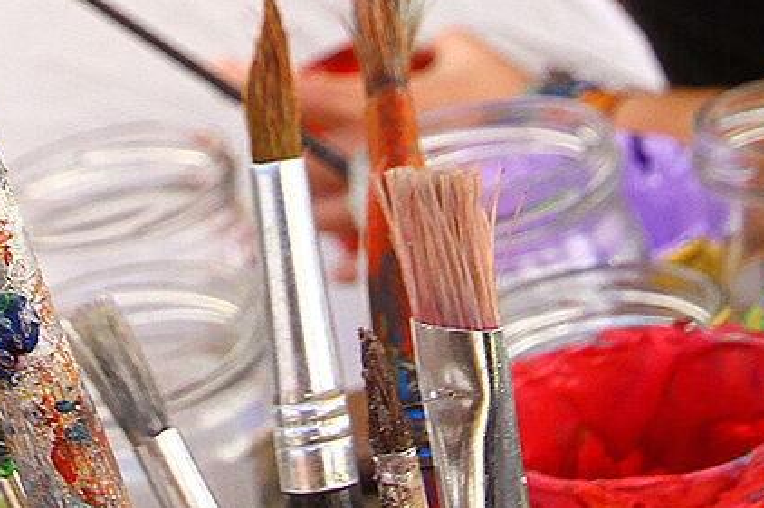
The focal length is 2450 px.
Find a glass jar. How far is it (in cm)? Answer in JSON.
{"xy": [196, 380], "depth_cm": 64.0}
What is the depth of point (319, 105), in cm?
94.0
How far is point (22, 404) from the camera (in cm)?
41.2
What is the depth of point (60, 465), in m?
0.416
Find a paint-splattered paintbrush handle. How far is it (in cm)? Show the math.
Location: (379, 246)
Edge pixels: (382, 87), (419, 445)
Span in the image = sqrt((419 - 382)**2 + (445 - 87)**2) = 360 px
Actual span ~ 7.1 cm
Distance from the camera = focal length * actual span / span in the image = 2450 * 7.1 / 360 = 48.3 cm
